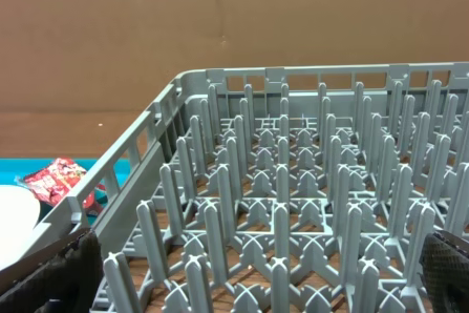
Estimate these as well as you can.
If I flick the shiny red snack wrapper at (50, 182) sideways toward whichever left-or-right border of the image is farthest, does it go left or right?
=> right
Scanning the photo from its left edge to its right, does the centre come after or before the white plate at (8, 204)?
=> after
